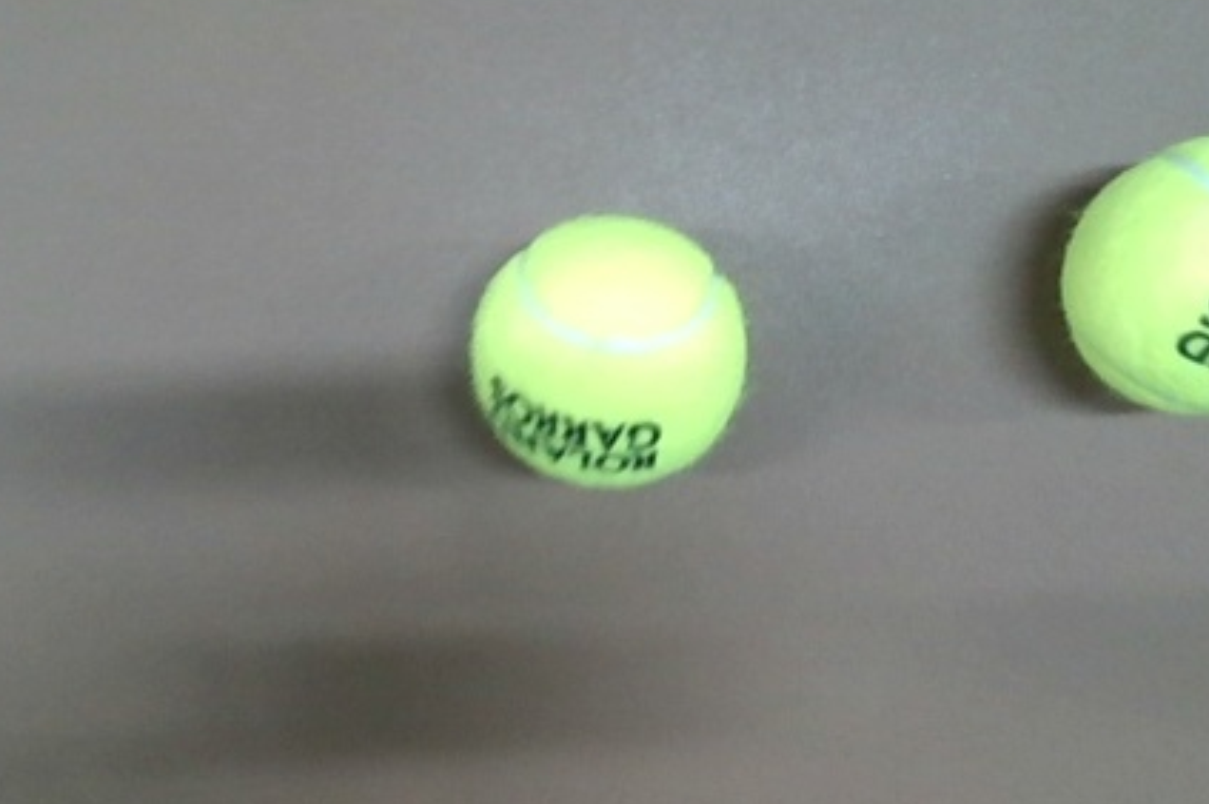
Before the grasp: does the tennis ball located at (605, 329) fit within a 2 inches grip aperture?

No

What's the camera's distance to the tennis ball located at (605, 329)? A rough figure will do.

About 25 centimetres

